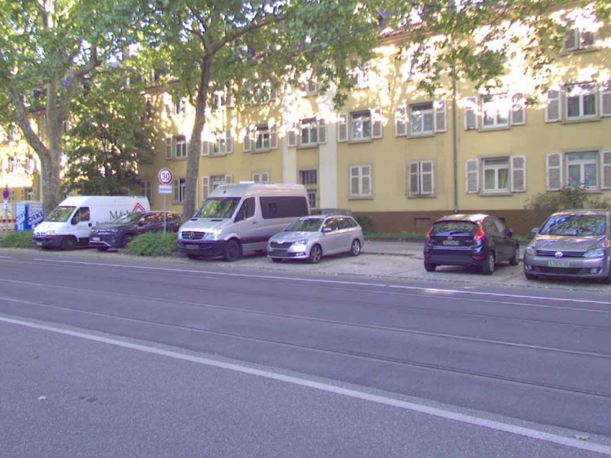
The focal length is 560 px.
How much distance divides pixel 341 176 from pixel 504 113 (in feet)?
28.4

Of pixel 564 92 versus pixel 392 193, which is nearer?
pixel 564 92

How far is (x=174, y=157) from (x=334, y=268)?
79.8 ft

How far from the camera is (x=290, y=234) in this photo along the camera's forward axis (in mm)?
18005

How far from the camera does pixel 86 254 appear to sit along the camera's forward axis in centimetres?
2242

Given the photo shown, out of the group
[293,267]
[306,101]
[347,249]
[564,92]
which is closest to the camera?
[293,267]

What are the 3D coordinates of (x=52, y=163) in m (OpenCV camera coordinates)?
(-12.49, -3.12, 26.65)

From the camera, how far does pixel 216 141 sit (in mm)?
36369

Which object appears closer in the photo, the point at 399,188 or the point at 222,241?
the point at 222,241

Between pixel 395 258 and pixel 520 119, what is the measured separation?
1110 centimetres

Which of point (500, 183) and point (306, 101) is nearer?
point (500, 183)

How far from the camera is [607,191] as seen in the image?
24586 mm

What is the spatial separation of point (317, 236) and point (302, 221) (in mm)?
1633

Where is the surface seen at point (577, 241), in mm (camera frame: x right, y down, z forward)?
(5804, 234, 12844)

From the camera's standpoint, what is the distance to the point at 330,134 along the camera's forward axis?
3137 centimetres

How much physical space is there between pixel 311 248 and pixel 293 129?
1627 centimetres

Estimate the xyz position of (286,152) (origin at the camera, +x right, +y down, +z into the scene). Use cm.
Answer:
(-113, -434, 3296)

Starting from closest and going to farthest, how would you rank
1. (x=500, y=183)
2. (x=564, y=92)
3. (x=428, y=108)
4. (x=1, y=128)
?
(x=564, y=92) → (x=500, y=183) → (x=428, y=108) → (x=1, y=128)

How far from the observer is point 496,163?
27428 mm

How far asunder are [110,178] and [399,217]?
1998 centimetres

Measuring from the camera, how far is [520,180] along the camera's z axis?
26306 mm

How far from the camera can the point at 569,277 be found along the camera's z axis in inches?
502

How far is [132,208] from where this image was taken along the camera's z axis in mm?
26219
